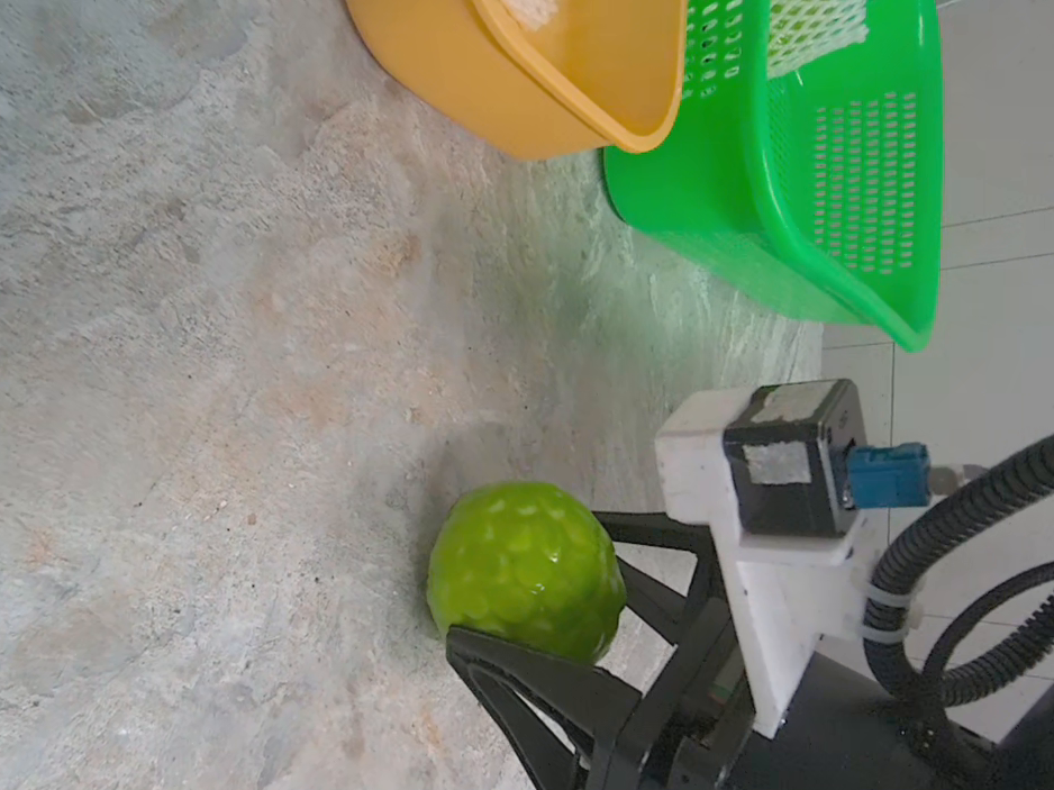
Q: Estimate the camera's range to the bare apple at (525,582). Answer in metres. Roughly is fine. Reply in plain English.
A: Along the camera's viewing axis, the bare apple at (525,582) is 0.27 m out.
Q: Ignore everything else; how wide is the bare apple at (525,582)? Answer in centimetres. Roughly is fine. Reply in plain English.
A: Edge to edge, the bare apple at (525,582) spans 7 cm.
